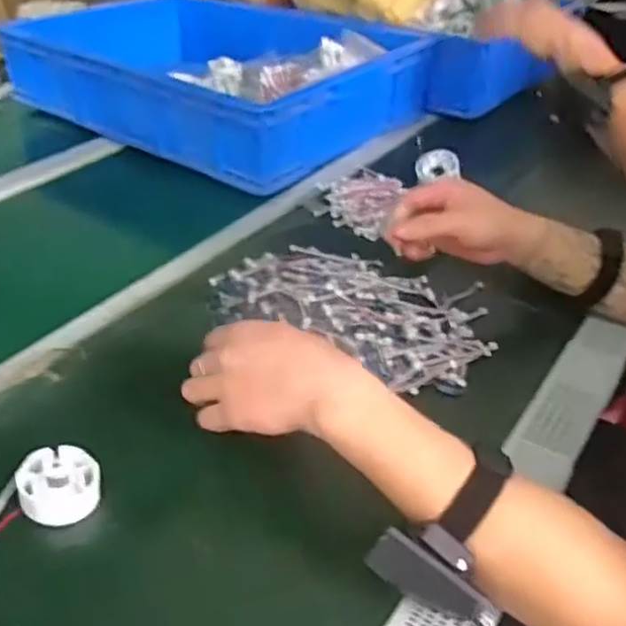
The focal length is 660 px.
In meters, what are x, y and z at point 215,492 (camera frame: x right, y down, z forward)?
(-0.083, 0.153, 0.547)

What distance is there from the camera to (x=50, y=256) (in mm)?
1090

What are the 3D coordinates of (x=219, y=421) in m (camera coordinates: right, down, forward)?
(-0.069, 0.079, 0.475)

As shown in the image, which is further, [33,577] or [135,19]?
[135,19]

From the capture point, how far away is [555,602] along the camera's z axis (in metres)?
0.38

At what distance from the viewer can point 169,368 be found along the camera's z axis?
0.57m

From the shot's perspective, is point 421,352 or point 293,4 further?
point 293,4

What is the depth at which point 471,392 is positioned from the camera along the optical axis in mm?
593

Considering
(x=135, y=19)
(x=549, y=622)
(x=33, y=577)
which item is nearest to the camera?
(x=549, y=622)

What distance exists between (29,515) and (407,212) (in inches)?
16.79

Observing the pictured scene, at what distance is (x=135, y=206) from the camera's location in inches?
44.19

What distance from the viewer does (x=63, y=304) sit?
111.7 cm

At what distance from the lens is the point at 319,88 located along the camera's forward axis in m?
0.91

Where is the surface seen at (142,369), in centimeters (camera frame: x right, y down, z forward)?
(-15.0, 5.0, 57.0)

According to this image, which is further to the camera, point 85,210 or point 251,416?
point 85,210

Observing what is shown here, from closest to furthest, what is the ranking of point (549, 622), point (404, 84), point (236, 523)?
point (549, 622), point (236, 523), point (404, 84)

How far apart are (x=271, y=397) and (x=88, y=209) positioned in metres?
0.78

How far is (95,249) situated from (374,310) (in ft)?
2.16

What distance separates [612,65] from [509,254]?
1.142 feet

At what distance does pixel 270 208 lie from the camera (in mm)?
839

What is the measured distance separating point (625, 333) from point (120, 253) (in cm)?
80.2

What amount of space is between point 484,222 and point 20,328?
2.571 feet

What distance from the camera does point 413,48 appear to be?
107.6 cm
